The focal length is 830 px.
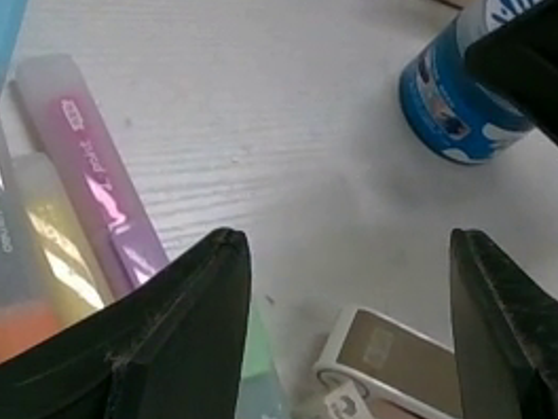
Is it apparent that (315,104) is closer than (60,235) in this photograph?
No

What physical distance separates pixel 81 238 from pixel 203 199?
5.5 cm

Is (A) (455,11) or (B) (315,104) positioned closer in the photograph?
(B) (315,104)

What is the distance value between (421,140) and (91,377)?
1.065 ft

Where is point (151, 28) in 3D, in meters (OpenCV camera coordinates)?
(-0.054, -0.077, 0.357)

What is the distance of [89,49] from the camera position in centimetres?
34.2

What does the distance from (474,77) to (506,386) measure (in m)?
0.266

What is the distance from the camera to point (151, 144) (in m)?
0.337

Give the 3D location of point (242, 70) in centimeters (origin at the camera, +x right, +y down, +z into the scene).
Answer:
(-1.6, -6.2, 36.8)

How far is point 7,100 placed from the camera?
320 mm

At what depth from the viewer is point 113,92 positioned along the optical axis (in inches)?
13.36

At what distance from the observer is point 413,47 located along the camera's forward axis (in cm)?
41.5

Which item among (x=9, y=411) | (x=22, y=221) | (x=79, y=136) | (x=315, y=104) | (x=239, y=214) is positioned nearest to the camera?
(x=9, y=411)

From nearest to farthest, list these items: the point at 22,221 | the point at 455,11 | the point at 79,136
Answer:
the point at 22,221 → the point at 79,136 → the point at 455,11

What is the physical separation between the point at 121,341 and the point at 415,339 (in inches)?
8.99

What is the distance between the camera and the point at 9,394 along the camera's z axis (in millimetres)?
80

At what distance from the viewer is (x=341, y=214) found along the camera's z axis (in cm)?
36.0

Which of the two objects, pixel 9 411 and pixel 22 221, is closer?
pixel 9 411

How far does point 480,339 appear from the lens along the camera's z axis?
10.2cm

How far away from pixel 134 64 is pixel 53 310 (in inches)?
4.43

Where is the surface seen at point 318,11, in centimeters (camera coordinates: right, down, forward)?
(1.9, -9.6, 39.8)

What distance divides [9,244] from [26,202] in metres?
0.021

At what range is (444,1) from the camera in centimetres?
43.0
